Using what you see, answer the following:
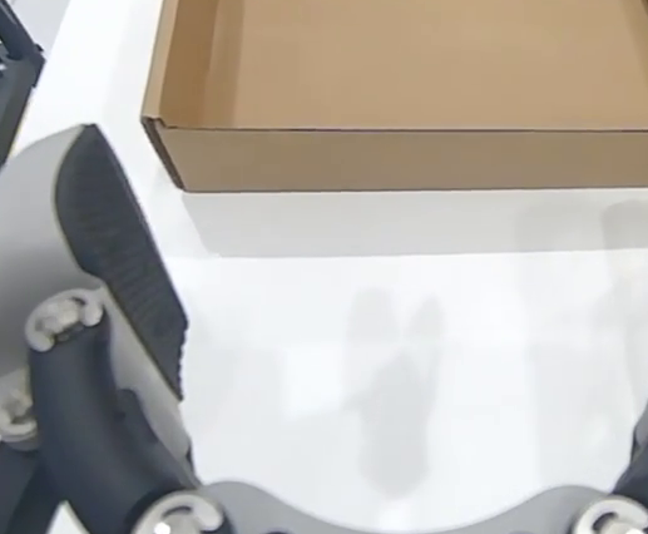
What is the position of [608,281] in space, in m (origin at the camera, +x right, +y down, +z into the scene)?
(0.145, 0.008, 0.302)

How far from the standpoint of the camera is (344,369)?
291 mm

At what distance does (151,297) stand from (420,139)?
17.6 cm

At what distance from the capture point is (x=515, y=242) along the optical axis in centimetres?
30.8

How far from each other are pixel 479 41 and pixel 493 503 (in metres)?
0.252

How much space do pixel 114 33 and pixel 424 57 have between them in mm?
188

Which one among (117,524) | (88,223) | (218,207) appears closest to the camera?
(117,524)

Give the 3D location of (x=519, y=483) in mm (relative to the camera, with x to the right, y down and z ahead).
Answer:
(85, 93, 274)

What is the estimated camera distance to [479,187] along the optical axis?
1.017 ft

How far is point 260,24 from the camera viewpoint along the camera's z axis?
34.9 cm

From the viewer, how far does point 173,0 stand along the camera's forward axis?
0.270 metres

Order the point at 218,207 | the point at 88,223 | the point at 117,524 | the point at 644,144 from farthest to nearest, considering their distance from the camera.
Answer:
the point at 218,207, the point at 644,144, the point at 88,223, the point at 117,524

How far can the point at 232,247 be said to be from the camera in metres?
0.309

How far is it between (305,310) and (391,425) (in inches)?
2.58

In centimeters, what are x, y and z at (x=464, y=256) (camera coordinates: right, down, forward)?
(7.2, -0.5, 30.6)

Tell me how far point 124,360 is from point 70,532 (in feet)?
0.717

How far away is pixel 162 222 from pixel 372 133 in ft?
0.407

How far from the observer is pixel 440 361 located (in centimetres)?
29.0

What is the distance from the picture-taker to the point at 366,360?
0.292 metres

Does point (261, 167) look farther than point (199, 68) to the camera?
No

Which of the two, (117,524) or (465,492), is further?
(465,492)

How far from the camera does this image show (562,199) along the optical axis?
1.034 feet

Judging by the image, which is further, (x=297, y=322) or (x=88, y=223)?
(x=297, y=322)
